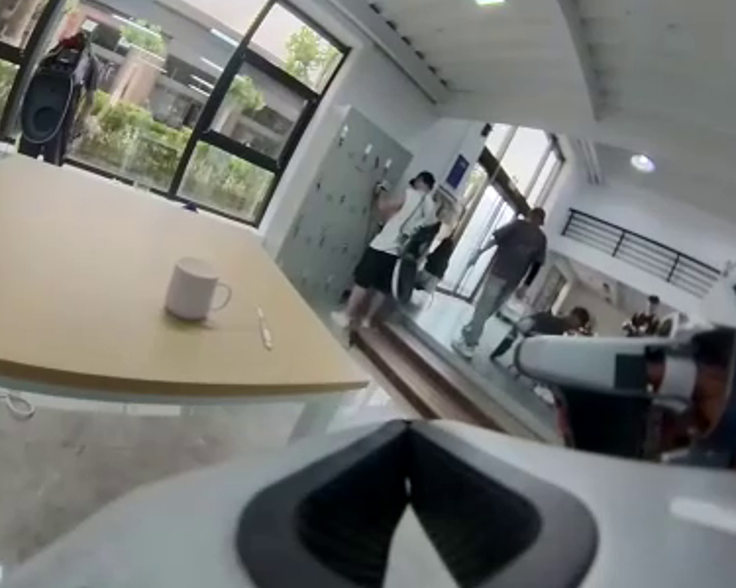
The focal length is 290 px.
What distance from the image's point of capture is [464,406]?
197.9 centimetres

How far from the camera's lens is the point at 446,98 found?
2.944 meters

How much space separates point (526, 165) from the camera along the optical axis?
16.414 feet

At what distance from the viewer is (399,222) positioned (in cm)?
258.0

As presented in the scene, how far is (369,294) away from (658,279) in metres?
6.530

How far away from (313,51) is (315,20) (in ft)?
1.007

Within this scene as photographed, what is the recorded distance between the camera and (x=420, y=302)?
403.4 cm

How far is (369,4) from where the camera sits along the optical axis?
1.980 metres

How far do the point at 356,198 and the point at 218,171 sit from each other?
1341 millimetres

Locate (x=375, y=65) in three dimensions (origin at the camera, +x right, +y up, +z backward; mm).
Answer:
(45, 2276, -2468)

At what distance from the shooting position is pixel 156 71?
1791mm

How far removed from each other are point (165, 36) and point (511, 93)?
10.402 ft

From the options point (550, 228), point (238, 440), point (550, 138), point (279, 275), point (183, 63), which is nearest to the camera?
point (279, 275)

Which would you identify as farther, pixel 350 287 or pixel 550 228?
pixel 550 228

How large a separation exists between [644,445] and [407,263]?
2593mm

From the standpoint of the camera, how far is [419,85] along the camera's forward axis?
8.949 feet

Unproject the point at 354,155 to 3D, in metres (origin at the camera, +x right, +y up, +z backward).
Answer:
(-0.132, 1.216, -2.436)

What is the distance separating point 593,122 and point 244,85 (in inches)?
119.05

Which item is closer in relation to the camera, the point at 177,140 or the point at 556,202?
the point at 177,140

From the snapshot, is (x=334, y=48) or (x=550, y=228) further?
(x=550, y=228)

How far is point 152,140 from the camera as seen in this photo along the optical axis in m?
2.060

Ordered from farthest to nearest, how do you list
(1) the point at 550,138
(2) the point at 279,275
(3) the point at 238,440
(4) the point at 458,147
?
1. (1) the point at 550,138
2. (4) the point at 458,147
3. (3) the point at 238,440
4. (2) the point at 279,275

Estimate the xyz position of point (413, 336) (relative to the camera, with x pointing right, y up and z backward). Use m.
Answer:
(0.424, -0.402, -2.756)
